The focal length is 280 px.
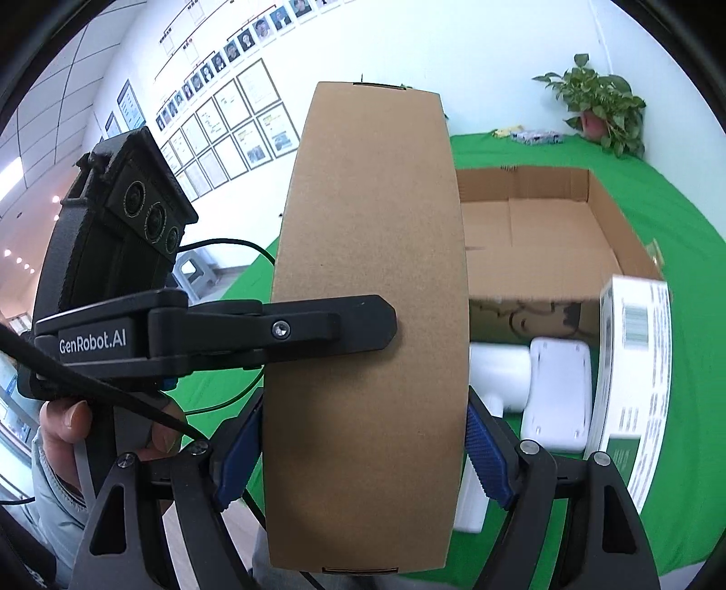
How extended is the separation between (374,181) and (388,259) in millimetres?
41

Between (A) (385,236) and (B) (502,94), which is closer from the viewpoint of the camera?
(A) (385,236)

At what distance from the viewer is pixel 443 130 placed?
135mm

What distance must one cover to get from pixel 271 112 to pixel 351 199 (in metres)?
2.004

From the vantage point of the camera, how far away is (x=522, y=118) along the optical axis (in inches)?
37.98

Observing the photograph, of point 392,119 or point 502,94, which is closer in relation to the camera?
point 392,119

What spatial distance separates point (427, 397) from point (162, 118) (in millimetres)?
3215

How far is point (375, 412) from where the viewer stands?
101 mm

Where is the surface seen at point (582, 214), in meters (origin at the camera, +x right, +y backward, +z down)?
(0.419, -0.391, -0.184)

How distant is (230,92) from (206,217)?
1438mm

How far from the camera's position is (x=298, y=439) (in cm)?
9.7

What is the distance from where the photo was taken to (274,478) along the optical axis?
9.3 cm

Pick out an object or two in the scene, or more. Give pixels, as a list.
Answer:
- green cloth (681, 454)

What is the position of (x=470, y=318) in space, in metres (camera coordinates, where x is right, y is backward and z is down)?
(0.108, -0.268, 0.008)

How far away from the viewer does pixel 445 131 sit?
0.444 ft

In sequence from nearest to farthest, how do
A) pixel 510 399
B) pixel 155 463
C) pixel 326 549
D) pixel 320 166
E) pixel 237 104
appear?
pixel 155 463, pixel 326 549, pixel 320 166, pixel 510 399, pixel 237 104

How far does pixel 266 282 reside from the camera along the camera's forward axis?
58.1 centimetres

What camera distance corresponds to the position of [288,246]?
0.114 m
